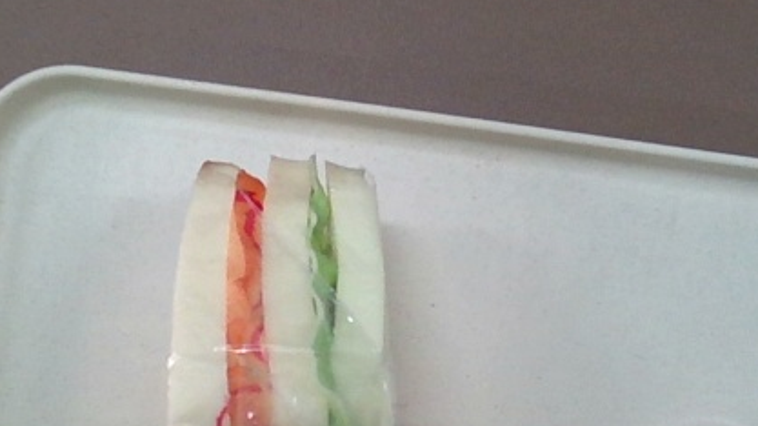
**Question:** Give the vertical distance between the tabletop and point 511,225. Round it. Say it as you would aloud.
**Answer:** zero centimetres

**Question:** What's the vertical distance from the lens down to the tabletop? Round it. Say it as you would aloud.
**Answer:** twenty-three centimetres

